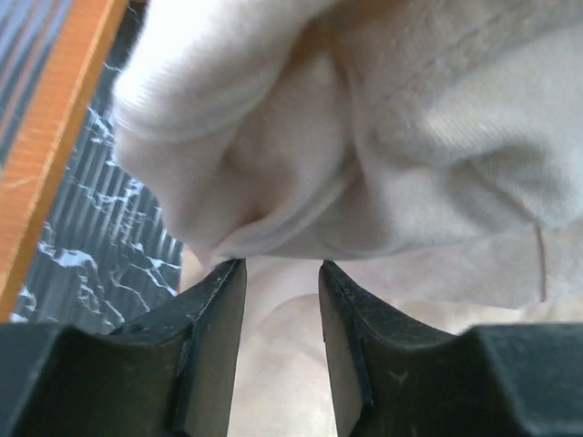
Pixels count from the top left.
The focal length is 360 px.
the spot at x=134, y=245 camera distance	29.7 centimeters.
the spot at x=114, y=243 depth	29.8 centimeters.
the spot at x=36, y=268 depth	29.2 centimeters.
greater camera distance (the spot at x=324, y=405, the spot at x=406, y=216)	The spot at x=324, y=405.
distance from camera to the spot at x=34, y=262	29.3 centimeters.
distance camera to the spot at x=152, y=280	29.1 centimeters.
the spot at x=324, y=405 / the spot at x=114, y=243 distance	21.4 centimeters.
